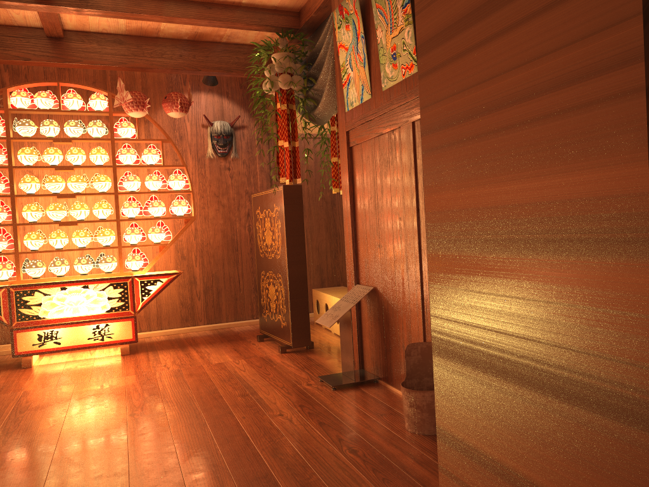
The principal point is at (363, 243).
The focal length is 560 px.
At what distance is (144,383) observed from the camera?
11.6ft

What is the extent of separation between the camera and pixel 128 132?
4.62m

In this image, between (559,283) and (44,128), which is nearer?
(559,283)

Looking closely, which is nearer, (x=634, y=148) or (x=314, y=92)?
(x=634, y=148)

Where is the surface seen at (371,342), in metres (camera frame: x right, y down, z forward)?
(0.04, 0.59, 3.36)

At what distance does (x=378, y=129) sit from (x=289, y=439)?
1657 millimetres

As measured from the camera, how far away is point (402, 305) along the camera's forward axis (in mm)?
2957

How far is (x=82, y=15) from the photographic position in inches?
146

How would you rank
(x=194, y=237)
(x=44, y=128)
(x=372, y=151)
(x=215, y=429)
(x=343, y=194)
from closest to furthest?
(x=215, y=429), (x=372, y=151), (x=343, y=194), (x=44, y=128), (x=194, y=237)

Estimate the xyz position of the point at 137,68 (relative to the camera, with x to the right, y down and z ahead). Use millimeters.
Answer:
(-1823, -1405, 4509)

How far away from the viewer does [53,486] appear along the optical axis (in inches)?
83.1

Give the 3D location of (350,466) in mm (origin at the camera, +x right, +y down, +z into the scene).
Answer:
(-49, 854, 2147)

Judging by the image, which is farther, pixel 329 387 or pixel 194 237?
pixel 194 237

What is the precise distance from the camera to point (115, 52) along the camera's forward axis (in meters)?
4.41

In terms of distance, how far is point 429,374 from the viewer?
263 cm

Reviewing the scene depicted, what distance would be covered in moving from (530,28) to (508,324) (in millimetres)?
157

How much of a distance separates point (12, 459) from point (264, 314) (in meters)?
2.40

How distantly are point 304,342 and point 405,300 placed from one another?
1.49 meters

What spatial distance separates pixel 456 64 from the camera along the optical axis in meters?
0.35

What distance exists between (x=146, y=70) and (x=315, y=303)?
2.53 meters

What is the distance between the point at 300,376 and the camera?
3.50 m

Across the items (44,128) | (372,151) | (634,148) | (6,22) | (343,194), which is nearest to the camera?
(634,148)

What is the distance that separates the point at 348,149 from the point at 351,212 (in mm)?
387
